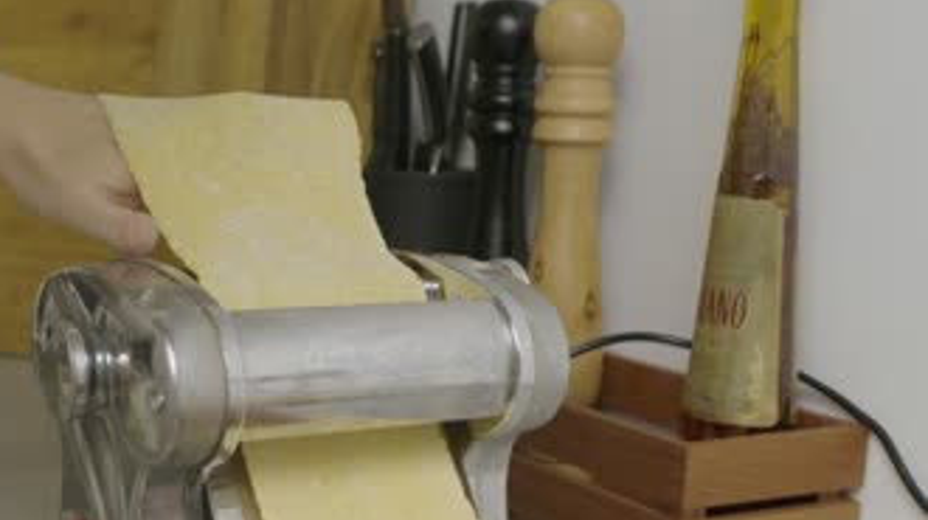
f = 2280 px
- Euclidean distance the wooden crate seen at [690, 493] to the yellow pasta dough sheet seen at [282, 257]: 0.249 meters
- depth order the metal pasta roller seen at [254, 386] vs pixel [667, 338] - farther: pixel [667, 338]
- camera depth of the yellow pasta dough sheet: 0.933 meters
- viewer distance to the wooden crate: 1.057 meters
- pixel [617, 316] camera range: 1.254 meters
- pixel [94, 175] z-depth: 0.968 meters
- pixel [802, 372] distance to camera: 1.135 meters
